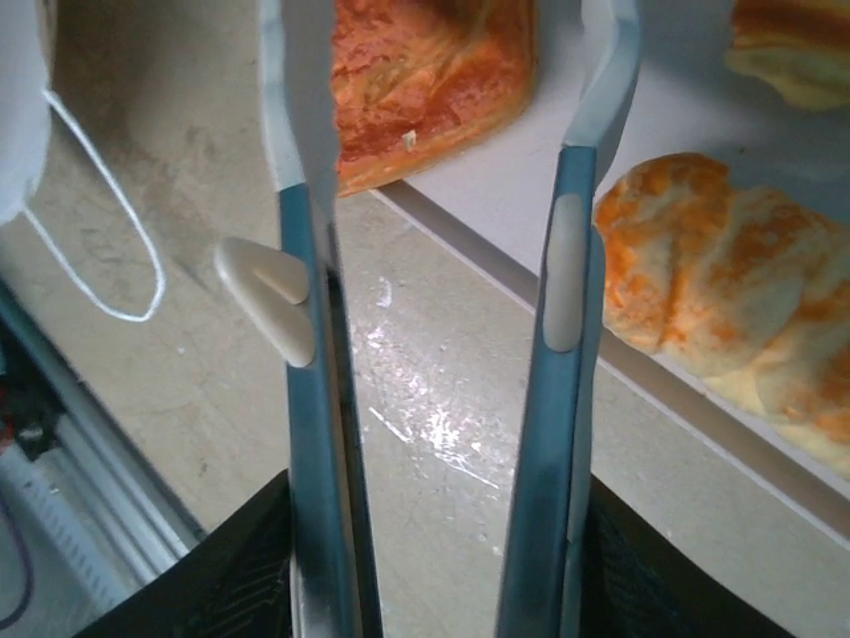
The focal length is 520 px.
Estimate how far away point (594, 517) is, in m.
0.080
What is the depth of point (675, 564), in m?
0.063
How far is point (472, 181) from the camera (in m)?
0.221
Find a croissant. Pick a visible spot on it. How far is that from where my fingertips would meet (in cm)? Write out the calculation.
Where the fingertips would meet: pixel (433, 493), depth ≈ 9.6 cm
Croissant: pixel (727, 279), depth ≈ 14.1 cm
Ahead = object depth − fingertip depth = 14.1 − 9.6 = 4.5 cm
Right of the fingertips ≈ 8.1 cm
Down from the fingertips ≈ -4.2 cm
Total distance = √(ahead² + right² + down²) = √(4.5² + 8.1² + (-4.2)²) = 10.2 cm
